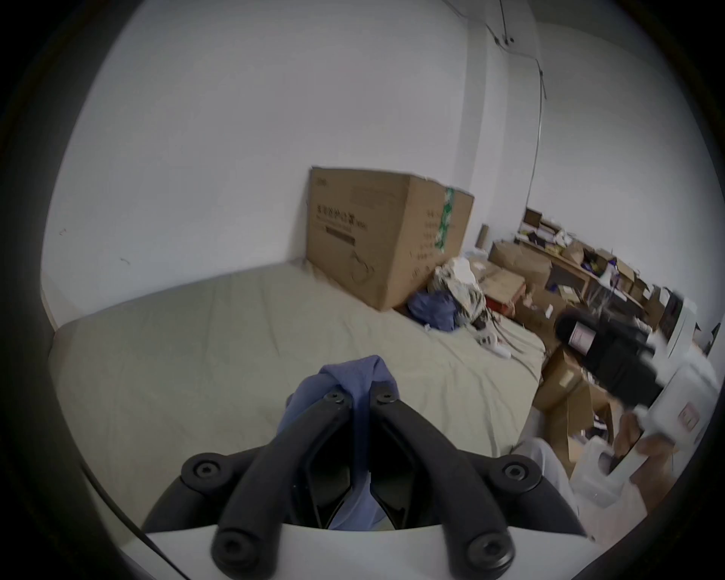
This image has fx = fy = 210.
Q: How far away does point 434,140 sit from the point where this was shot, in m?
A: 1.392 metres.
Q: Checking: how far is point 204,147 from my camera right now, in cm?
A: 56.9 centimetres.
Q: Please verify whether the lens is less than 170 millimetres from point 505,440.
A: Nope.
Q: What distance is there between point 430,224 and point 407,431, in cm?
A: 75.6 centimetres.
